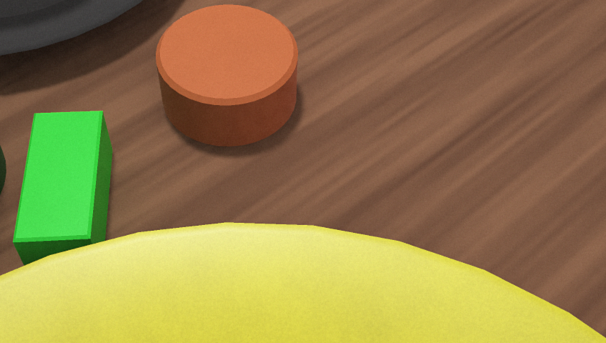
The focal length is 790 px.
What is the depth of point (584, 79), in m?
0.276
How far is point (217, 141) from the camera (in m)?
0.250
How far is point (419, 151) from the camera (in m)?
0.255
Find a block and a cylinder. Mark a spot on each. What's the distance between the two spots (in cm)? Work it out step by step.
Block: pixel (63, 185), depth: about 21.7 cm
Cylinder: pixel (227, 74), depth: about 24.1 cm
Difference in the image plane: about 5.4 cm
Depth difference = 24.1 - 21.7 = 2.4 cm
Total distance = sqrt(difference in the image plane^2 + depth difference^2) = sqrt(5.4^2 + 2.4^2) = 5.9 cm
